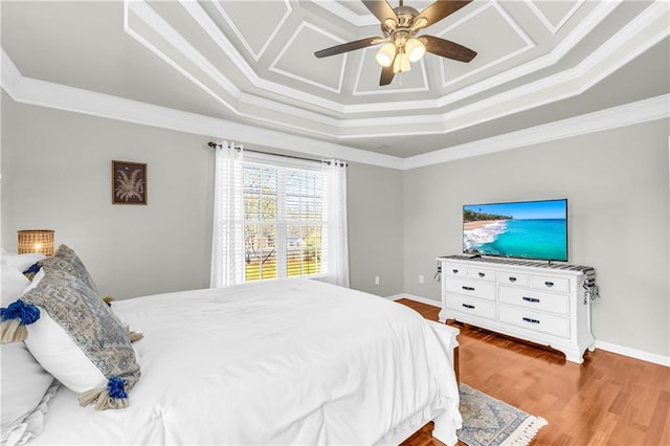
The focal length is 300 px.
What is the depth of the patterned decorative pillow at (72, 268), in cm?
150.7
